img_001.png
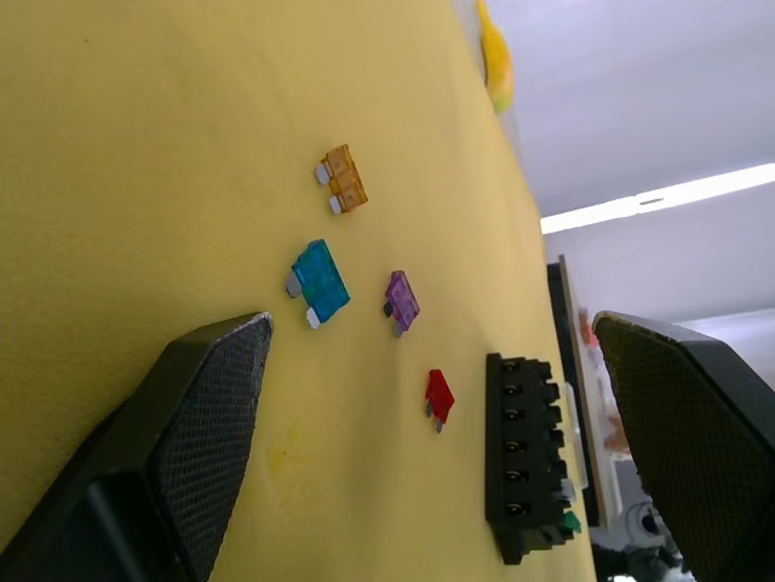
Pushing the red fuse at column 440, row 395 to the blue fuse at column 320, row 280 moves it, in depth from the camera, closer
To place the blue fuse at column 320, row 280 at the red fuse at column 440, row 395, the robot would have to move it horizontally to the right in the image.
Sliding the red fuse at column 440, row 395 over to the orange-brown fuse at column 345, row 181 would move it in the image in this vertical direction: up.
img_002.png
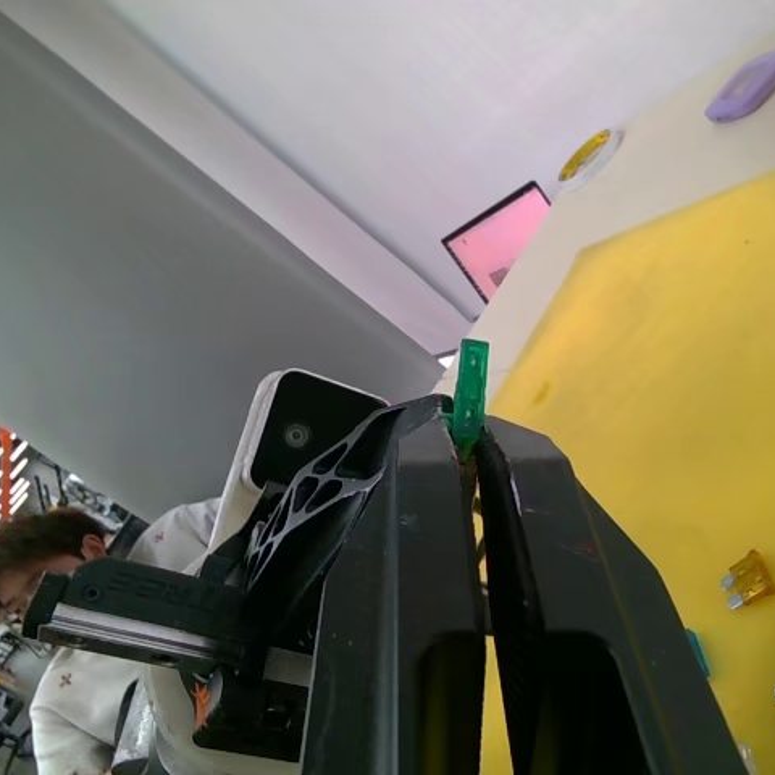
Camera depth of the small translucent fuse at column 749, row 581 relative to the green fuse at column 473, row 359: farther.
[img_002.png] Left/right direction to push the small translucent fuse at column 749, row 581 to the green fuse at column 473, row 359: left.
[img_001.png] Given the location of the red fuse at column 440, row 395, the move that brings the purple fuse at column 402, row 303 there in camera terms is 0.015 m to the right, 0.037 m down and 0.016 m forward.
